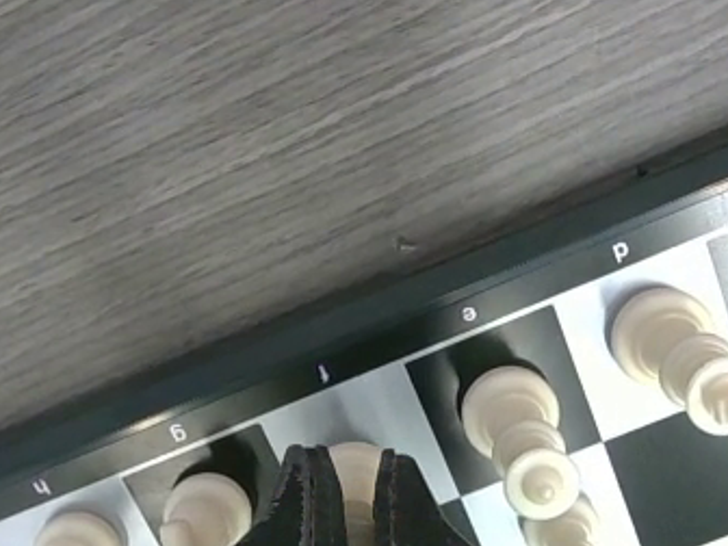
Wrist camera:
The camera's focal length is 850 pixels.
the spot at pixel column 375, row 274 observed depth	7.1 inches
straight-line distance the spot at pixel column 687, row 22 to the spot at pixel column 388, row 137	2.5 inches
the spot at pixel column 687, row 22 depth (from camera)	6.8 inches
the spot at pixel column 453, row 341 distance to camera	6.6 inches
depth of the spot at pixel column 388, row 137	7.0 inches
distance the spot at pixel column 453, row 341 to the spot at pixel column 443, row 510	1.4 inches
estimated depth of the spot at pixel column 37, row 406	7.3 inches
direct distance the spot at pixel column 109, row 120–the spot at pixel column 37, row 406	2.5 inches
